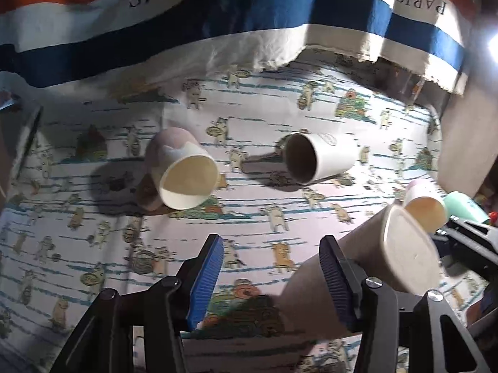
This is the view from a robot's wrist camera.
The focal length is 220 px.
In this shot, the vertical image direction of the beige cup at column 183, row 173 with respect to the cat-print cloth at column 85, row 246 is up.
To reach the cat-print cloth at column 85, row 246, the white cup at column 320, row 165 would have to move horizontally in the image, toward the left.
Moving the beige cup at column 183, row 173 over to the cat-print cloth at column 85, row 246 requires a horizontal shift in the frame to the left.
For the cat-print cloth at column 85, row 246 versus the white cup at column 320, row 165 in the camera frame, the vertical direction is down.
